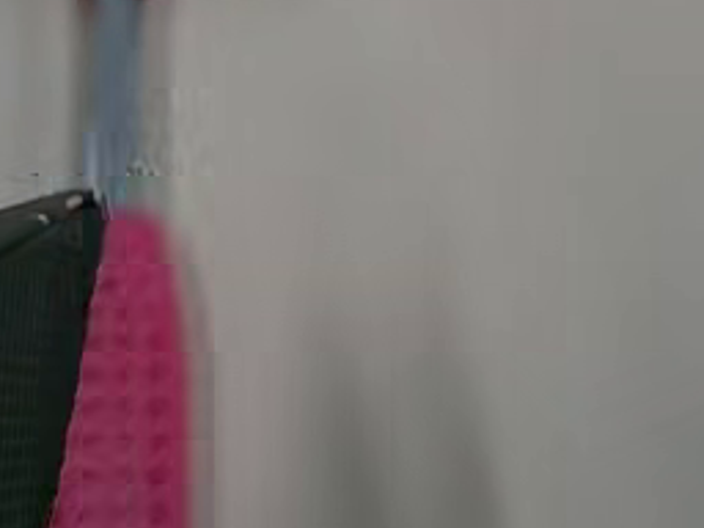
**Question:** Could you estimate how far the hammer at pixel [130, 383] is from the camera? No need to be exact. Don't use digits.
**Answer:** Sixteen centimetres

**Question:** What's the distance from my viewpoint to pixel [23, 78]? No need to be exact. Don't use digits.
**Answer:** Nineteen centimetres

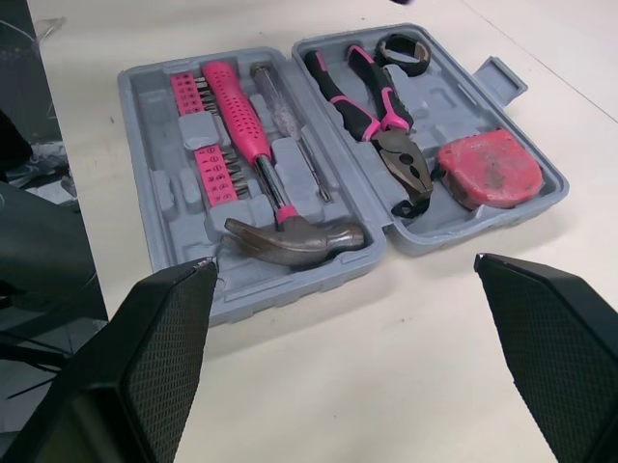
**Question:** Could you estimate how far the pink-handled driver at pixel [238, 107] is from the camera? No need to be exact. Don't use digits.
**Answer:** Twenty-five centimetres

**Question:** What's the distance from my viewpoint to the pliers at pixel [382, 107]? No need to be exact. Don't use digits.
**Answer:** Twenty-seven centimetres

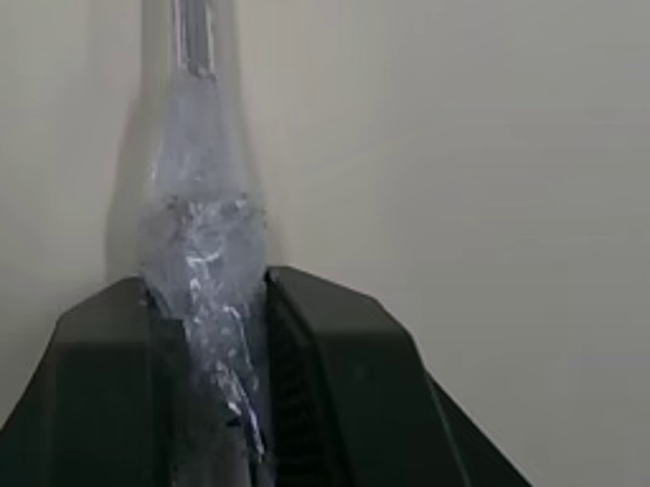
**Question:** Could you estimate how far pixel [288, 470] is from the camera? No need to be exact. Don't use digits.
**Answer:** Eight centimetres

**Question:** What's the distance from my viewpoint to pixel [326, 219]? No need to be exact. Don't use digits.
**Answer:** Eleven centimetres

